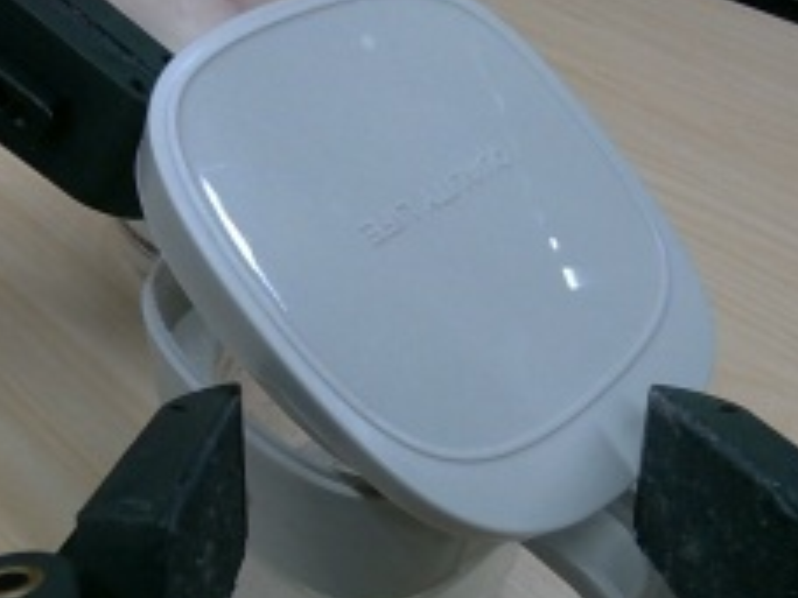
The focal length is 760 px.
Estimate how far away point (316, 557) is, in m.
0.130
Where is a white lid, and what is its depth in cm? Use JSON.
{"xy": [421, 250], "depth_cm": 12.0}
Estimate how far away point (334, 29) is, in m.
0.126
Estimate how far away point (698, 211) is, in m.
0.343
